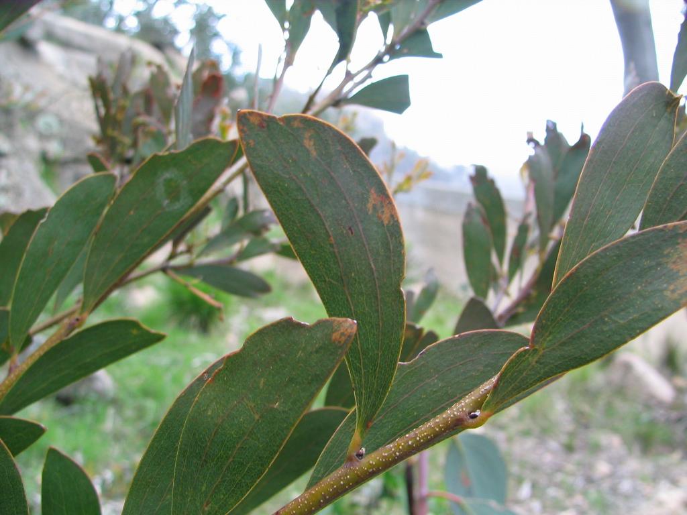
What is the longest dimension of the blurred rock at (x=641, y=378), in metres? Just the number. 0.27
